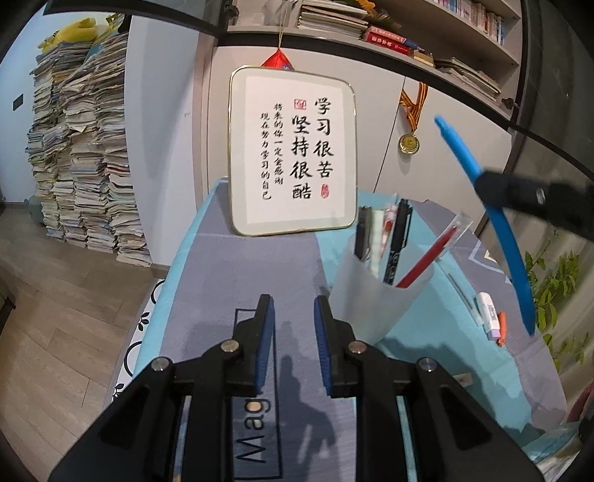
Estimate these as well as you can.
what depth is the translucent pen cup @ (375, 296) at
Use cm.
Around 15.5cm
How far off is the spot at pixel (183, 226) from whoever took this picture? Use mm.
Around 701mm
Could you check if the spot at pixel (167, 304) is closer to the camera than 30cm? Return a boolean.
True
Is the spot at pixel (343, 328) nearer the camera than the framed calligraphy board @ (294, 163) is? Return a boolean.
True
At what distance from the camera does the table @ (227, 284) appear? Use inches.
Around 9.5in
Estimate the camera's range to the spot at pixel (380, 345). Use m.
Around 0.208m
